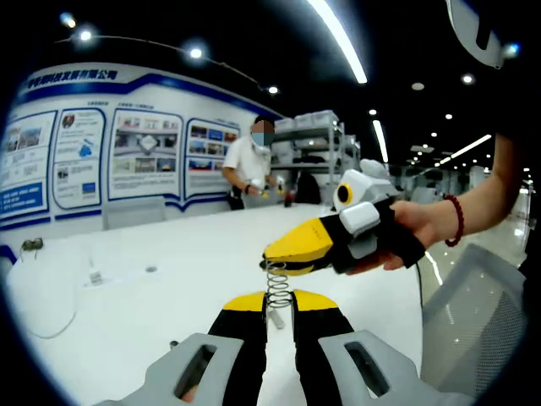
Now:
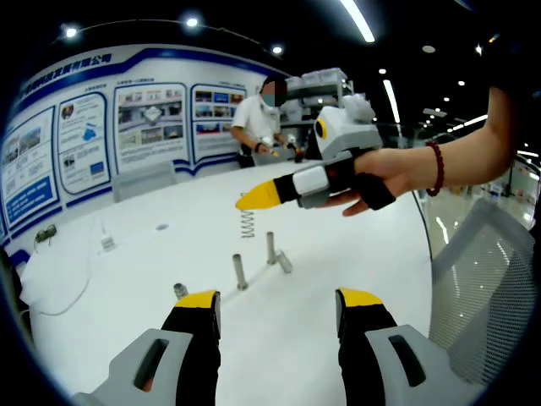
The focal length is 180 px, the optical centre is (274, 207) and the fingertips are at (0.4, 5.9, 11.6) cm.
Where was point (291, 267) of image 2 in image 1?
[283, 323]
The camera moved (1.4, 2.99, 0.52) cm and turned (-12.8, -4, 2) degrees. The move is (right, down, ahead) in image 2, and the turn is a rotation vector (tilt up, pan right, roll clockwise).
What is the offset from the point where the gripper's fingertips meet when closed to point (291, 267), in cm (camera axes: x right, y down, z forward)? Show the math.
Match in image 1: (283, 323)
Lens distortion: too large to triangulate
Depth ≈ 27.6 cm
Right of the camera ≈ 2.6 cm
Down from the camera ≈ 9.6 cm
Offset = (right, down, depth) - fingertips = (2.6, 9.6, 27.6) - (0.4, 5.9, 11.6) = (2.2, 3.7, 16.0) cm
Between the fingers? no
